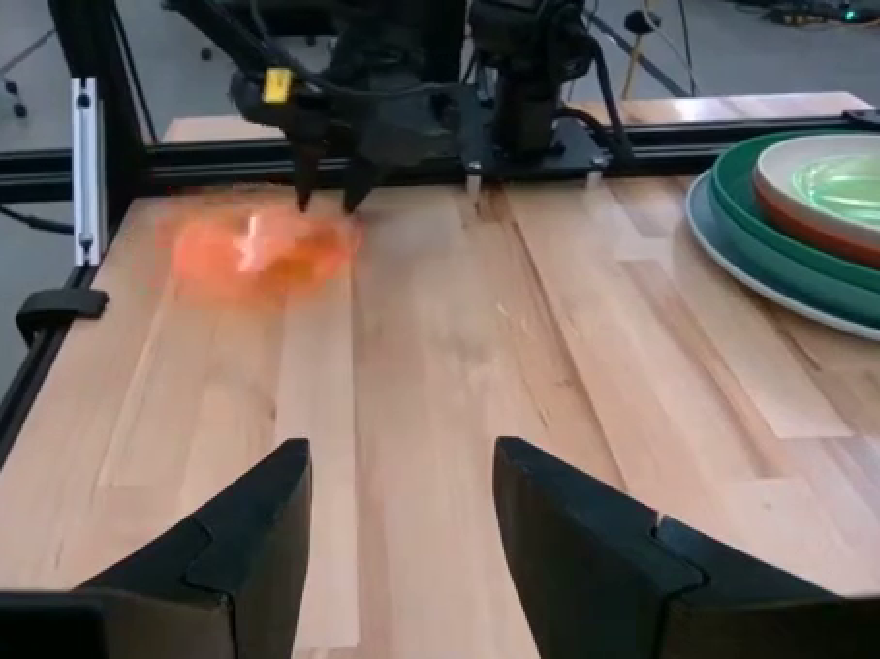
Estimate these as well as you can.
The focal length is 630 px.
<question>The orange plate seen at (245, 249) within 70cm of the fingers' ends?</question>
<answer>Yes.</answer>
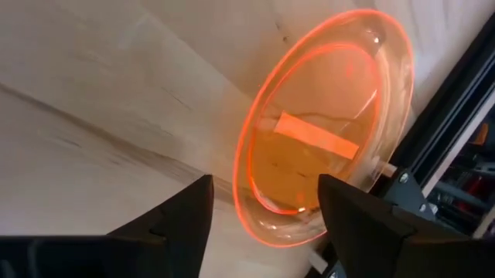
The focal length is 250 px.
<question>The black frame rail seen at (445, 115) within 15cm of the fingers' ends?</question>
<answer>No.</answer>
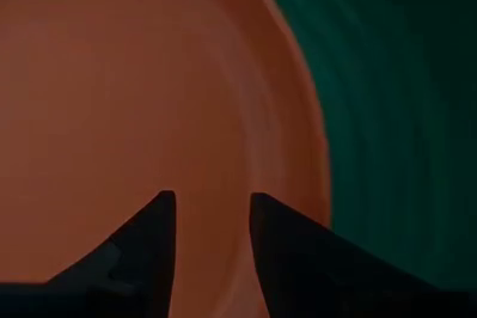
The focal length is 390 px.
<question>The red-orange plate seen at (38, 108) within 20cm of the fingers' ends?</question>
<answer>Yes.</answer>
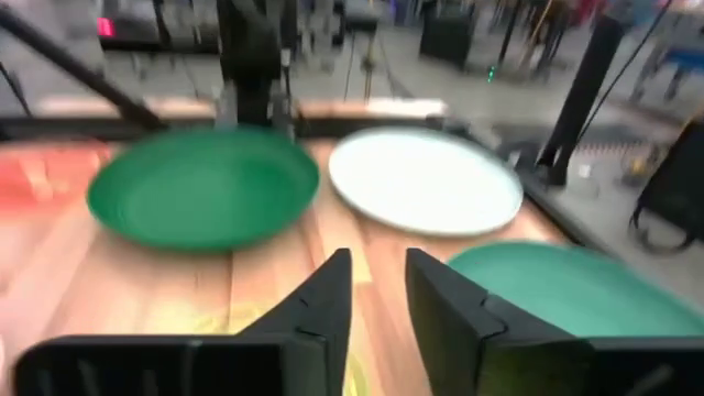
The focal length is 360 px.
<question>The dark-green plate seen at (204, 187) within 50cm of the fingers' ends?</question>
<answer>Yes.</answer>
